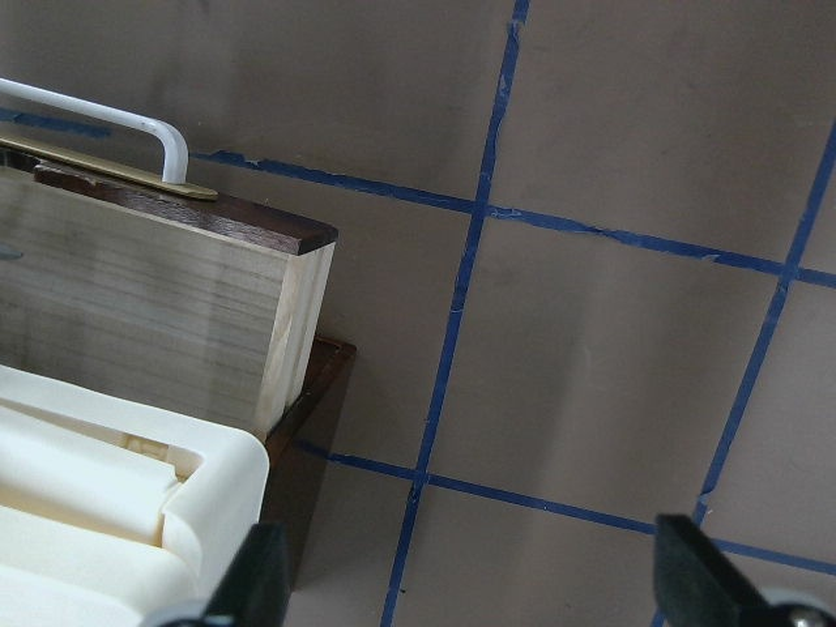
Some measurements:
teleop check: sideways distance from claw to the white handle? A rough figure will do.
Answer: Estimate: 15 cm to the left.
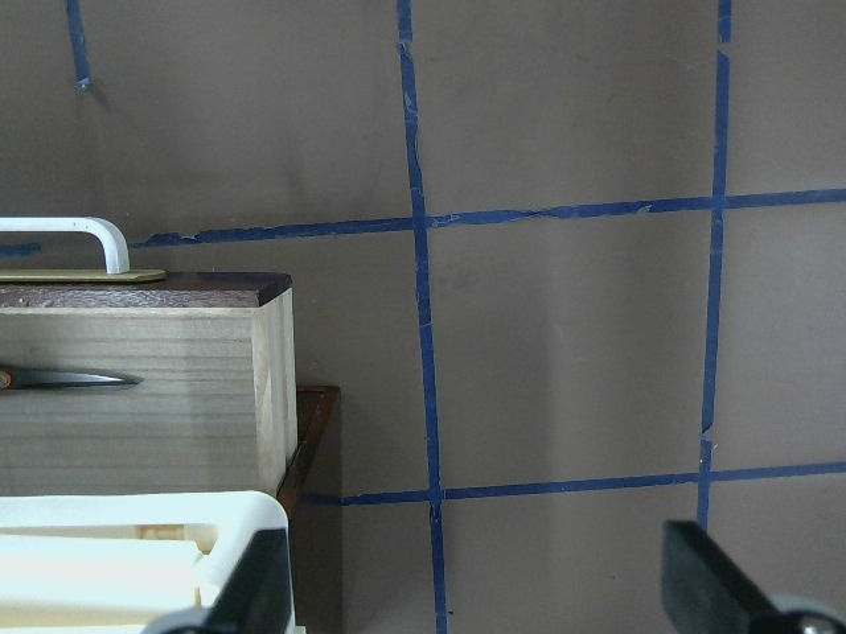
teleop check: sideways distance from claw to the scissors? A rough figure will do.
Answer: Estimate: 27 cm to the left.
